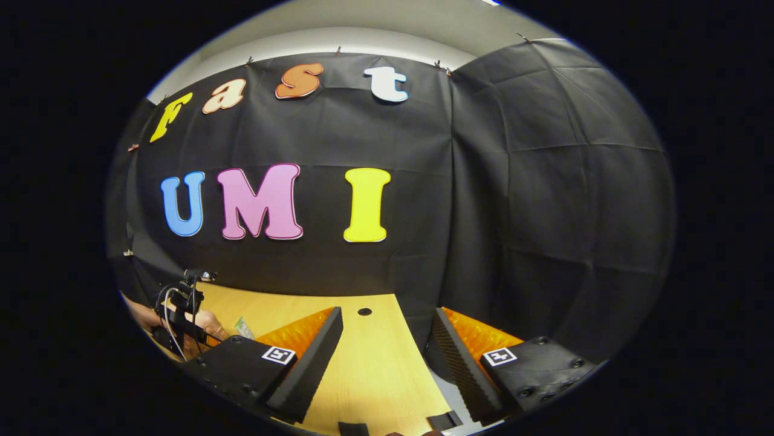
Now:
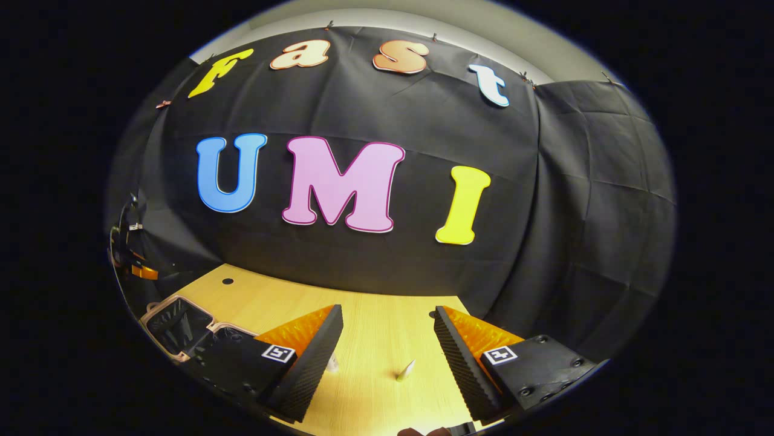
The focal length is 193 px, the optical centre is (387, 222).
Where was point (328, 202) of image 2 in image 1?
[250, 219]
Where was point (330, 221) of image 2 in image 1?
[254, 234]
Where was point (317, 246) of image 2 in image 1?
[252, 256]
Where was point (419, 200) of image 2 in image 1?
[320, 207]
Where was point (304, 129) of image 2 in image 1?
[227, 163]
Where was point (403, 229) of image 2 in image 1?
[313, 234]
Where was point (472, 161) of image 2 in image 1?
[369, 162]
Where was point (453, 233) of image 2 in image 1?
[361, 232]
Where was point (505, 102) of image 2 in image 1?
[403, 96]
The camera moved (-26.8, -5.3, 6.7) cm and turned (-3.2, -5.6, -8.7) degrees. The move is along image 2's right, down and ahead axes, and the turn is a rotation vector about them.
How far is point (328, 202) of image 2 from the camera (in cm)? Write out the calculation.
Match in image 1: (250, 219)
Lens distortion: too large to triangulate
Depth by eye ≈ 58.7 cm
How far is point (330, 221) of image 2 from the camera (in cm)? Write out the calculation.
Match in image 1: (254, 234)
Lens distortion: too large to triangulate
Depth by eye ≈ 60.6 cm
